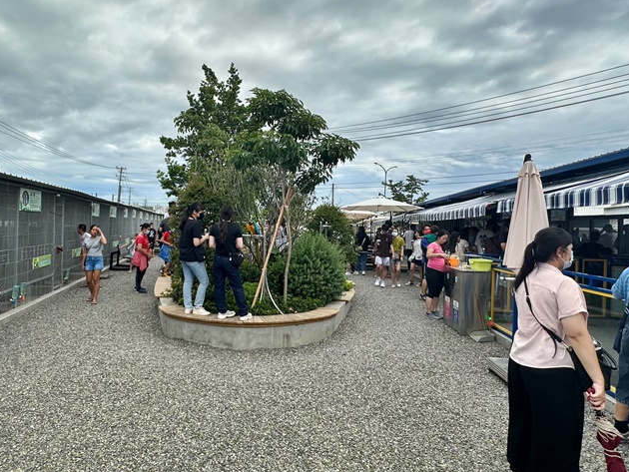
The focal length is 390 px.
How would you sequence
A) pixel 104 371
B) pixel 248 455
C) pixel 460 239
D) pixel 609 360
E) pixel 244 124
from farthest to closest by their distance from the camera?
pixel 244 124 → pixel 460 239 → pixel 104 371 → pixel 609 360 → pixel 248 455

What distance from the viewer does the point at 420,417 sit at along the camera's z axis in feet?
12.6

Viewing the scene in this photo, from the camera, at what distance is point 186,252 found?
223 inches

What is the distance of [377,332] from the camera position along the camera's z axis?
666 cm

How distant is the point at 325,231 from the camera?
13091 mm

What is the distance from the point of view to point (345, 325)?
6991 millimetres

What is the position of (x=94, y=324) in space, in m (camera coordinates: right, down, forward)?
(-3.83, 1.54, 6.38)

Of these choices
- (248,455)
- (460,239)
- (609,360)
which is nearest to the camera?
(248,455)

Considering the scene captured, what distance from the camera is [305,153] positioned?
6492 millimetres

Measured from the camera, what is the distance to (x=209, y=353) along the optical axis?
521 cm

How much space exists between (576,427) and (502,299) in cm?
404

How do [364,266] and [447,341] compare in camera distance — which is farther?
[364,266]

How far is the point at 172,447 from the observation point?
3.05 meters

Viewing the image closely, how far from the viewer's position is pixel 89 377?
13.9 feet

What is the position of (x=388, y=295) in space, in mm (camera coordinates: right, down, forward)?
(1765, 1480, 10017)

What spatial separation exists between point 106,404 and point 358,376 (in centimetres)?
278

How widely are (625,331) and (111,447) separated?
4.18m

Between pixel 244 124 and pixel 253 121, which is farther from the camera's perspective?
pixel 244 124

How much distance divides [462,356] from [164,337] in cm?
436

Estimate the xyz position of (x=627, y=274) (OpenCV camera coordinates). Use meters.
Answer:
(2.49, 0.31, 3.48)

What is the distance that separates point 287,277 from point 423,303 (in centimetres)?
386

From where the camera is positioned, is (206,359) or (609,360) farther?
(206,359)

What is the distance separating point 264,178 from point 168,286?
3093 mm
